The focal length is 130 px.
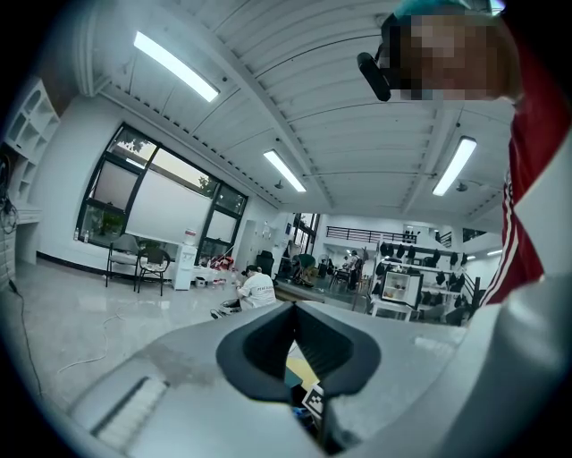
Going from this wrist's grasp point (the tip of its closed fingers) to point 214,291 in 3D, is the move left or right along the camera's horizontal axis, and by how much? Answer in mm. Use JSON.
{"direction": "left", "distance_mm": 1491}

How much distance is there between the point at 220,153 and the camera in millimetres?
2450

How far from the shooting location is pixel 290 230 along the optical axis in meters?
4.873

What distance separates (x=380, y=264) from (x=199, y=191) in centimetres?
399.0

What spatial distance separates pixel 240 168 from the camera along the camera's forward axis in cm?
293.8

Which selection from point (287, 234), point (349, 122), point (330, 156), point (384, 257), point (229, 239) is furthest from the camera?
point (287, 234)

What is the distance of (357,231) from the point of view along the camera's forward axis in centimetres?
527.8

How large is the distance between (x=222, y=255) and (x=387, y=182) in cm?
401.5

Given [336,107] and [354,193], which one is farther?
[354,193]

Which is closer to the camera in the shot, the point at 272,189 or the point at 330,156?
the point at 330,156

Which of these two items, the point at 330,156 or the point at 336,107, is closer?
the point at 336,107

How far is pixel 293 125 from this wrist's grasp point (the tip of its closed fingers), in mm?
2058

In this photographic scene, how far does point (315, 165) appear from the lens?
7.450 feet

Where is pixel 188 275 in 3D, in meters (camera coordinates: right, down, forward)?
(-1.800, 0.841, 2.047)

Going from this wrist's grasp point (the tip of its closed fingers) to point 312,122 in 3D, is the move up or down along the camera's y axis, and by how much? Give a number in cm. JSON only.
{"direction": "up", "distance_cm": 142.5}

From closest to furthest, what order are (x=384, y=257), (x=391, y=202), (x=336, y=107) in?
(x=336, y=107) → (x=384, y=257) → (x=391, y=202)

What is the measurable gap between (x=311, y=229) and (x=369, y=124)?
14.195 feet

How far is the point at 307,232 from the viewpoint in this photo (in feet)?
17.268

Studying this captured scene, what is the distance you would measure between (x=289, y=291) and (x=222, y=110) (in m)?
3.794

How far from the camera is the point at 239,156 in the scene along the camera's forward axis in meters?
2.496

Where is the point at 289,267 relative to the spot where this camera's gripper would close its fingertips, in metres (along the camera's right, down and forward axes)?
(0.052, 1.324, 4.615)

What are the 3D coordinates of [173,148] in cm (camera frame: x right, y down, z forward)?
(-218.0, -155.2, 189.1)

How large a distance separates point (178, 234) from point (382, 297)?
385.1cm

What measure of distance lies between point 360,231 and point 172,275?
243.69 inches

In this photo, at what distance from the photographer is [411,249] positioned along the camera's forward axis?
76.58 inches

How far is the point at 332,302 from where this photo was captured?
9.002 feet

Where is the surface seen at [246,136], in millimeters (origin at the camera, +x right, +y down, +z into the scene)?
(-676, -1533, 1900)
